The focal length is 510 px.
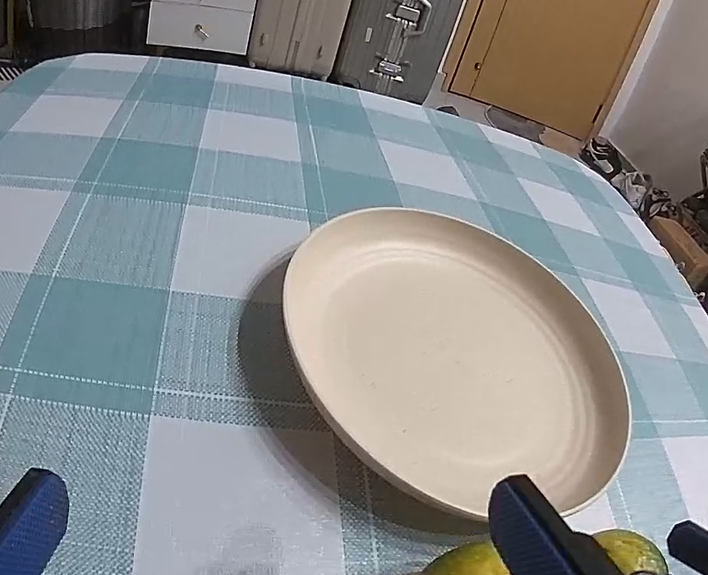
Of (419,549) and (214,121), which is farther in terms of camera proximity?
(214,121)

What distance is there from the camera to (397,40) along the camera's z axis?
1531 millimetres

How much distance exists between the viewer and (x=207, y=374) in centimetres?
21.0

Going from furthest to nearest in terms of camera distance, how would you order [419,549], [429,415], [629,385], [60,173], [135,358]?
1. [629,385]
2. [60,173]
3. [429,415]
4. [135,358]
5. [419,549]

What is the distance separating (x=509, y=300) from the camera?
0.309m

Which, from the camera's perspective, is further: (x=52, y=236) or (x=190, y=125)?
(x=190, y=125)

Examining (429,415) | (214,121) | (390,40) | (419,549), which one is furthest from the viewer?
(390,40)

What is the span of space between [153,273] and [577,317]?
9.78 inches

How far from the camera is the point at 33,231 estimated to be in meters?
0.237

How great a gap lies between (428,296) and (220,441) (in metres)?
0.147

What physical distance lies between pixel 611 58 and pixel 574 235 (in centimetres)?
229.0

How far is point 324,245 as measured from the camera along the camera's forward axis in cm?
26.5

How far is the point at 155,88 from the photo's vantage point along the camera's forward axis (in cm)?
40.4

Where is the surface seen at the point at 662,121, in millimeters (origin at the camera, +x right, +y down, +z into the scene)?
(1499, -804, 2003)

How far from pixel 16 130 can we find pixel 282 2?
1.369 m

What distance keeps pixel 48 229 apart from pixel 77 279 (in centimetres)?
4.6

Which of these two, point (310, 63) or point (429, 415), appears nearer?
point (429, 415)

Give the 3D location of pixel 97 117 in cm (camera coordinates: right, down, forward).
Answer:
(-19.5, -13.8, 34.4)

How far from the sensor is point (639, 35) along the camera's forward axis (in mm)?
1996

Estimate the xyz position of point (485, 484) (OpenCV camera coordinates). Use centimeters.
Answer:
(6.1, 8.5, 20.8)

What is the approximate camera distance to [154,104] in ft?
1.244

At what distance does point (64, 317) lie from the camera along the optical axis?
0.205 m

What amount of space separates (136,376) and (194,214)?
12.1 cm
